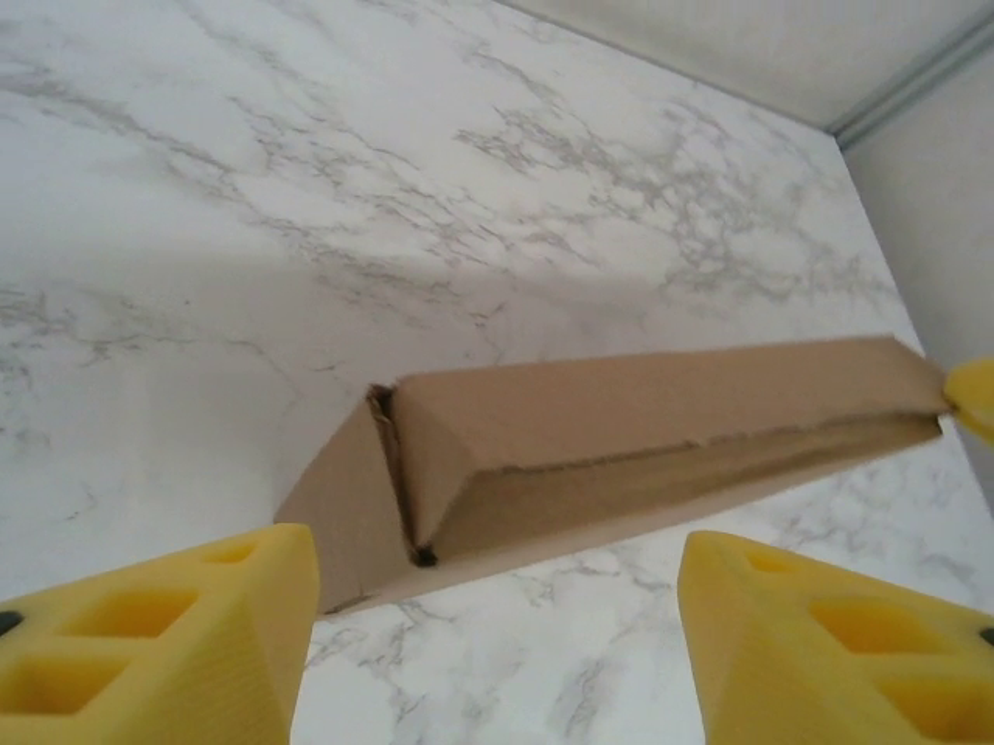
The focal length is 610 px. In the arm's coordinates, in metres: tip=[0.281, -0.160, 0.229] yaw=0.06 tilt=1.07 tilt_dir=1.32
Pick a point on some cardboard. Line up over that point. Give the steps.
Cardboard: at (460, 474)
Going straight down, the gripper lands at: (263, 629)
Error right in the image ≈ 0.008 m
Error up in the image ≈ 0.025 m
Image right, in the arm's axes = (cos(yaw), sin(yaw)) = (cos(0.06), sin(0.06)) = (0.998, 0.060)
Image up, in the arm's axes = (-sin(yaw), cos(yaw)) = (-0.060, 0.998)
Move = error right × image right + error up × image up = 0.008 × (0.998, 0.060) + 0.025 × (-0.060, 0.998) = (0.006, 0.025) m
New position = tip + move = (0.281, -0.160) + (0.006, 0.025) = (0.287, -0.135) m
Distance to move = √(0.006² + 0.025²) = 0.026 m
Already lined up (within 0.02 m)? 0.026 ≥ 0.02, so no
